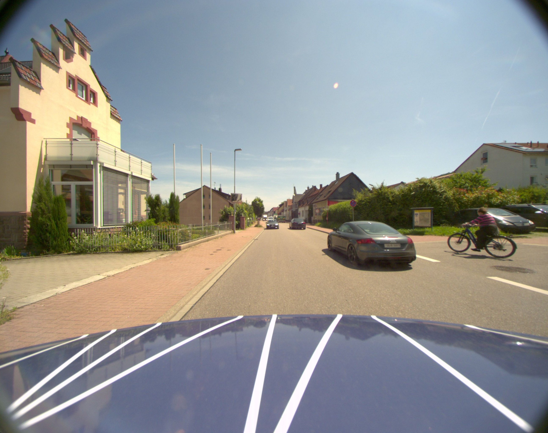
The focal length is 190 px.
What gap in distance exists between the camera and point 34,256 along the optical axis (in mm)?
8560

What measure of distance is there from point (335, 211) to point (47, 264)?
2422cm

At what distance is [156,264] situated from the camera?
6.83 meters

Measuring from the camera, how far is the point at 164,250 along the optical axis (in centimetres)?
875

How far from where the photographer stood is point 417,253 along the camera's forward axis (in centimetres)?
440

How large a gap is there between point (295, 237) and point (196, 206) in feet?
137

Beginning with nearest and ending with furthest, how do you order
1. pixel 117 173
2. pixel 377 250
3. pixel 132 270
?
pixel 377 250 < pixel 132 270 < pixel 117 173

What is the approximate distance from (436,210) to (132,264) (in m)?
19.3

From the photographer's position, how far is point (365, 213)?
16.9m

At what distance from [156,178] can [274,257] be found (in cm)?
1718

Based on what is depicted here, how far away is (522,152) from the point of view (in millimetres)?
29128

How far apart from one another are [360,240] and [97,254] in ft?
37.3

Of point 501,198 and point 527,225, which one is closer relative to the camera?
point 527,225

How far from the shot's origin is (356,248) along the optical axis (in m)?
5.64

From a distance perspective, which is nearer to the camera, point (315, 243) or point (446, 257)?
point (446, 257)

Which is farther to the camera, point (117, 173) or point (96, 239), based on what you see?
point (117, 173)

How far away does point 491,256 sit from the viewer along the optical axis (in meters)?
6.39

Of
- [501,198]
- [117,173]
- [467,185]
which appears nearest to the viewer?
[117,173]

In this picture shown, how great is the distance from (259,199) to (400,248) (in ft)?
97.5

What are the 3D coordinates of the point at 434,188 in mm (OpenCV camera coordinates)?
(11869, -2261, 14288)

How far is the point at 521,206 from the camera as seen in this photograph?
13125 millimetres

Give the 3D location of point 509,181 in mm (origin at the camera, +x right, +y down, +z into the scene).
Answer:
(37517, -5975, 30772)

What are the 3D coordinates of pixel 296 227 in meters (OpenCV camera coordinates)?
(2.63, 1.05, 23.85)
